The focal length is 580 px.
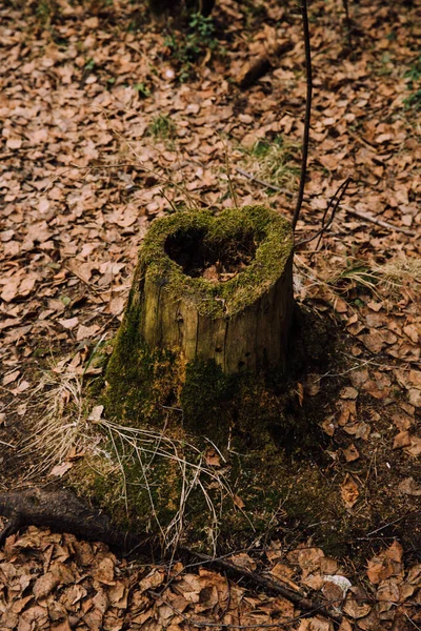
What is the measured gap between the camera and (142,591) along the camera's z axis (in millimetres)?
2924

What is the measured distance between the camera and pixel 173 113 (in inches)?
231

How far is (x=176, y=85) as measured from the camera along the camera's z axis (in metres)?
6.16

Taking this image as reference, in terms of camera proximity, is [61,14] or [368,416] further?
[61,14]

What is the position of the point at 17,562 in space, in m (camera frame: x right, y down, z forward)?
(-0.99, 1.27, 2.96)

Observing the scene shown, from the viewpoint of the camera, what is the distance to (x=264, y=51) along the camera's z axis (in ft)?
20.8

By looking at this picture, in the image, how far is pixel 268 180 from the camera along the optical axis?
512 cm

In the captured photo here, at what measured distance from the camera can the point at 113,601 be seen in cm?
288

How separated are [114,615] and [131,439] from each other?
88 centimetres

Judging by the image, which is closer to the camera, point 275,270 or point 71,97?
point 275,270

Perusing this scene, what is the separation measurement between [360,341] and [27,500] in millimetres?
2274

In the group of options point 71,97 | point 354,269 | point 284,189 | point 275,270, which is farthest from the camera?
point 71,97

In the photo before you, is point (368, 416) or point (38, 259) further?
point (38, 259)

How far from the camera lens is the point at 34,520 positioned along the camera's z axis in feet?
10.1

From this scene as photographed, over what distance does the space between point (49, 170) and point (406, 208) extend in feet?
10.5

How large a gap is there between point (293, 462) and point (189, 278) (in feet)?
3.96

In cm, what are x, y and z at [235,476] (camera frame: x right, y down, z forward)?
(14, 88, 315)

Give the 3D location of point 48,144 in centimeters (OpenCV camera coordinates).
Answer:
(-156, -165, 557)

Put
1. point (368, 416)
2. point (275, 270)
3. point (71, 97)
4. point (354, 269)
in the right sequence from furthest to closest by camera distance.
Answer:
point (71, 97)
point (354, 269)
point (368, 416)
point (275, 270)

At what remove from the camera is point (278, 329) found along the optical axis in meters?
3.08

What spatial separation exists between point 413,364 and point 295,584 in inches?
62.9

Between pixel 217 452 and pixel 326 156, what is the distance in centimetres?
334

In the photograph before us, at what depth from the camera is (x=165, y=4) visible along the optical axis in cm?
649
